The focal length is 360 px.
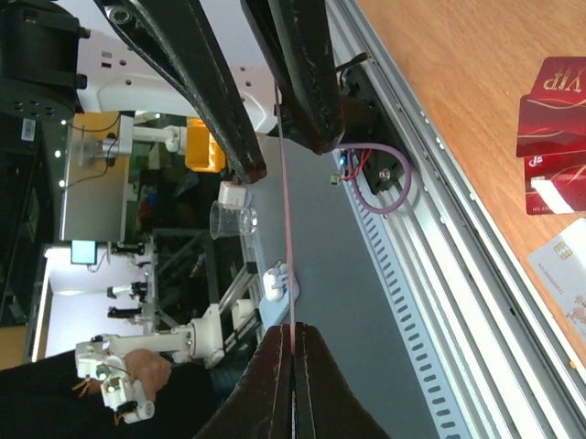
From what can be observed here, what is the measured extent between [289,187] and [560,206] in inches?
18.96

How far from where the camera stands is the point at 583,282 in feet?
0.850

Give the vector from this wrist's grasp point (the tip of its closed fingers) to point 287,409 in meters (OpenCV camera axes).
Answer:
(-0.001, -0.001, -0.035)

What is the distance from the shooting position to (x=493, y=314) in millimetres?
320

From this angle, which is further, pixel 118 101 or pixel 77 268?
pixel 77 268

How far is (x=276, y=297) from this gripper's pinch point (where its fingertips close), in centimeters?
57.7

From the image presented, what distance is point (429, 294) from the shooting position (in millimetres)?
380

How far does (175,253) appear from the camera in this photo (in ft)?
11.586

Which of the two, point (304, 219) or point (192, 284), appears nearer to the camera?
point (304, 219)

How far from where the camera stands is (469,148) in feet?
1.153

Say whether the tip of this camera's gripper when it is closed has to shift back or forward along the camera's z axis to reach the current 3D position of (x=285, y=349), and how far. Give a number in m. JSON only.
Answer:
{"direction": "back", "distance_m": 0.017}

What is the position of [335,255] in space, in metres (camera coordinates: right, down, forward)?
(0.069, 0.059, 0.547)

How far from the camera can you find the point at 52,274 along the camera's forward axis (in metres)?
3.411

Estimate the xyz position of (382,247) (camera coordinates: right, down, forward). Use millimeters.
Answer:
(115, 38, 451)

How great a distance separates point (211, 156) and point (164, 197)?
3431 mm

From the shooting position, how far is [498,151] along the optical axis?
0.324 metres

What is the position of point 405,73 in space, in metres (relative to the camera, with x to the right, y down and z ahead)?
(0.140, -0.174, 0.435)

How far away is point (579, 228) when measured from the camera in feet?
0.865

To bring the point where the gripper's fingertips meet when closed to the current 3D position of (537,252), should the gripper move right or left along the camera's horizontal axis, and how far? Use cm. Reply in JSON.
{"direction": "right", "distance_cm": 20.0}

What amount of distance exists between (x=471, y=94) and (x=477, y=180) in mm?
86

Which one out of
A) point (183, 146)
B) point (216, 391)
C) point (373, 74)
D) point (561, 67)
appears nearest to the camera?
point (561, 67)

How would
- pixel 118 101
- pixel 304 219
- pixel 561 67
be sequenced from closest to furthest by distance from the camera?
pixel 561 67 < pixel 118 101 < pixel 304 219

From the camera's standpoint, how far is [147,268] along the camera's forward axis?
3326mm

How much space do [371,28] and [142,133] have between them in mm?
1055

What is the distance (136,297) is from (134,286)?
0.462 feet

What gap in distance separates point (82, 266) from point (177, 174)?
141.0 cm

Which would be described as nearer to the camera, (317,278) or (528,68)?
(528,68)
